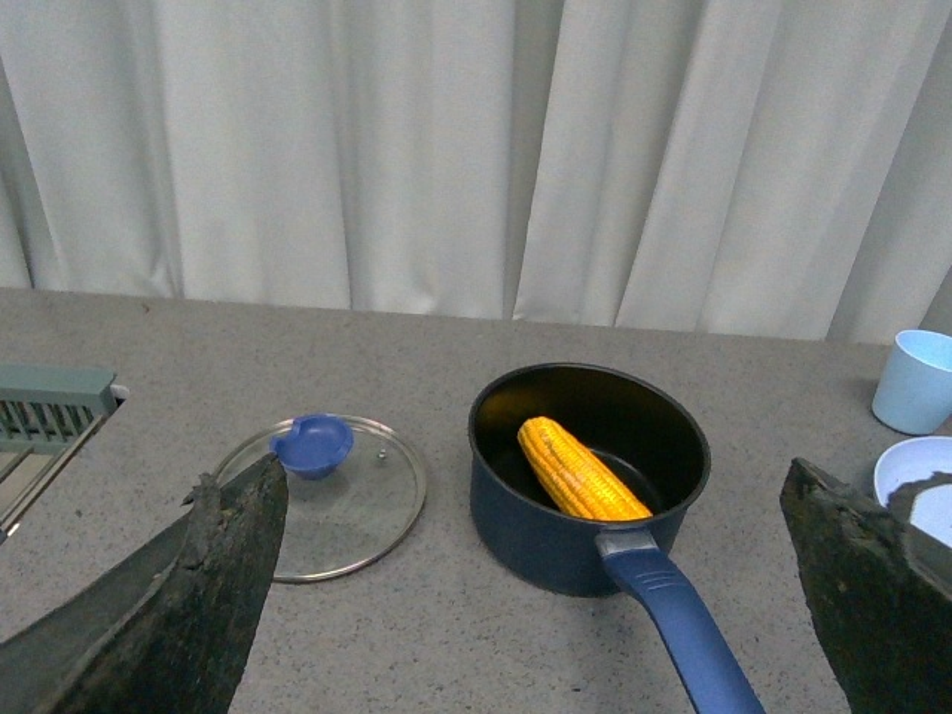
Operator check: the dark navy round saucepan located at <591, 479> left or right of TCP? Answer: right
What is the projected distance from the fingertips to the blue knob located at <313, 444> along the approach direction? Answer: 28.4 cm
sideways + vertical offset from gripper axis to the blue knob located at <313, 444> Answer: left by 13.2 cm, down by 20.7 cm
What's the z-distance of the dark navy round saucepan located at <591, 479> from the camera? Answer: 41.8 cm
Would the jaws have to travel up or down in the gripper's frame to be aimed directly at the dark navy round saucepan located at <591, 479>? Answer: down
